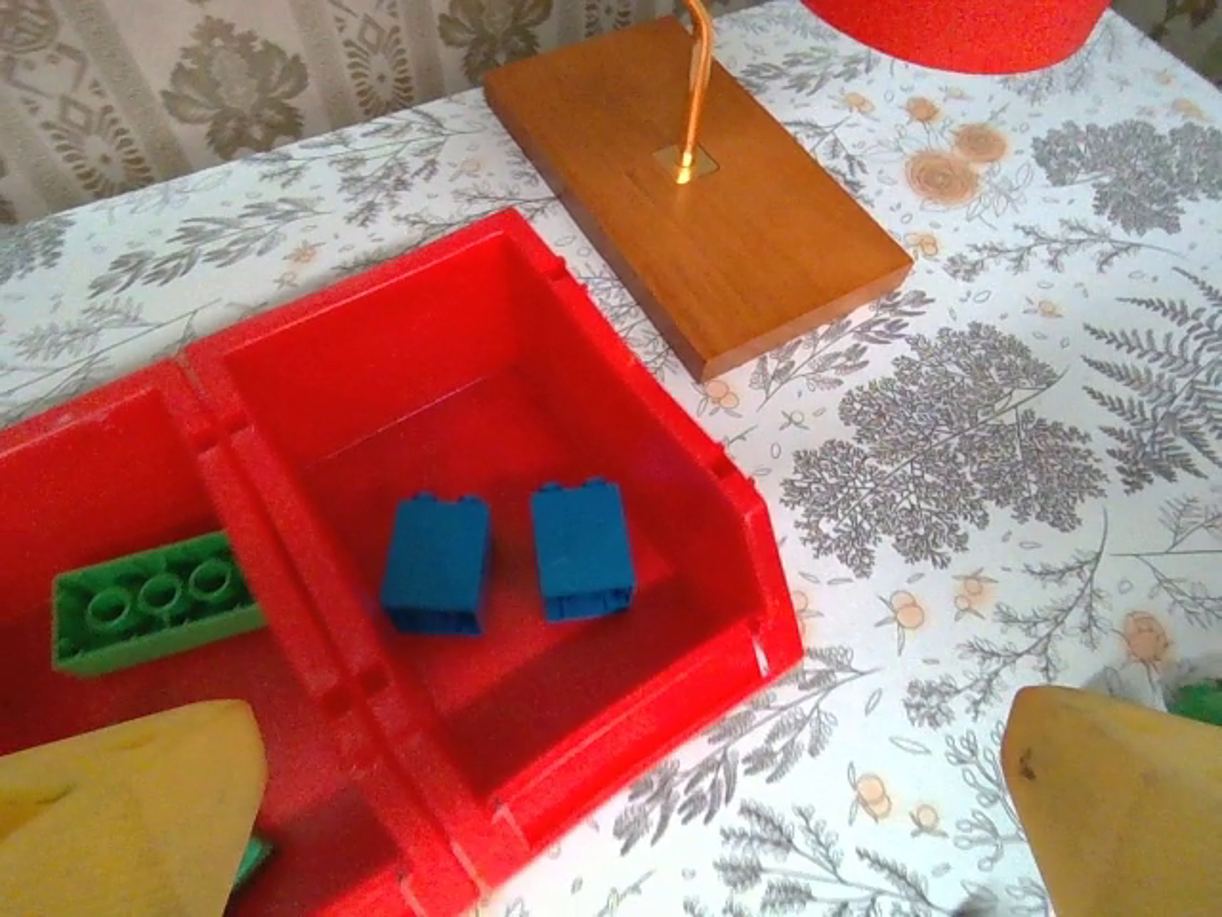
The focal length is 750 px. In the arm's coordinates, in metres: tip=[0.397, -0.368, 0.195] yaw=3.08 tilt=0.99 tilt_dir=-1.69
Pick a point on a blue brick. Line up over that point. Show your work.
Blue brick: at (587, 581)
Spot straight below the gripper: (588, 834)
Gap right in the picture: about -0.003 m
Gap up in the picture: about 0.074 m
Picture right, in the arm's axes = (cos(yaw), sin(yaw)) = (cos(3.08), sin(3.08)) = (-0.998, 0.062)
Picture up, in the arm's axes = (-sin(yaw), cos(yaw)) = (-0.062, -0.998)
Move = gap right * picture right + gap up * picture up = -0.003 * (-0.998, 0.062) + 0.074 * (-0.062, -0.998) = (-0.002, -0.074) m
Target = tip + move = (0.397, -0.368) + (-0.002, -0.074) = (0.395, -0.442) m
Length of the move = sqrt((-0.002)^2 + (-0.074)^2) = 0.074 m
Lined up before moving (within 0.02 m)? 0.074 >= 0.02, so no
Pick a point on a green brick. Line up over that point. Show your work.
Green brick: at (134, 610)
Spot straight below the gripper: (588, 834)
Gap right in the picture: about -0.154 m
Gap up in the picture: about 0.066 m
Picture right, in the arm's axes = (cos(yaw), sin(yaw)) = (cos(3.08), sin(3.08)) = (-0.998, 0.062)
Picture up, in the arm's axes = (-sin(yaw), cos(yaw)) = (-0.062, -0.998)
Move = gap right * picture right + gap up * picture up = -0.154 * (-0.998, 0.062) + 0.066 * (-0.062, -0.998) = (0.150, -0.075) m
Target = tip + move = (0.397, -0.368) + (0.150, -0.075) = (0.547, -0.443) m
Length of the move = sqrt(0.150^2 + (-0.075)^2) = 0.168 m
Lined up before moving (within 0.02 m)? 0.168 >= 0.02, so no
